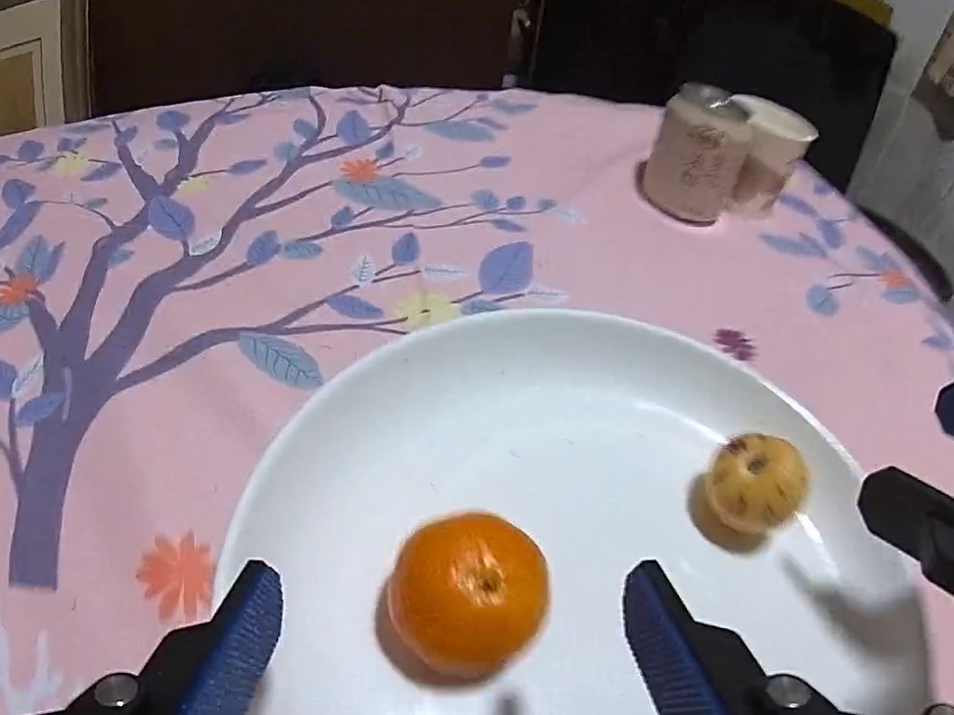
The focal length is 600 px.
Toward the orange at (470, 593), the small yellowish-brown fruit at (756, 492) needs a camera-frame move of 10.6 cm to the left, 2.0 cm down and 4.1 cm back.
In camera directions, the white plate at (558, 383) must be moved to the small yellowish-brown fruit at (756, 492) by 6.6 cm to the right, 4.1 cm down and 5.0 cm back.
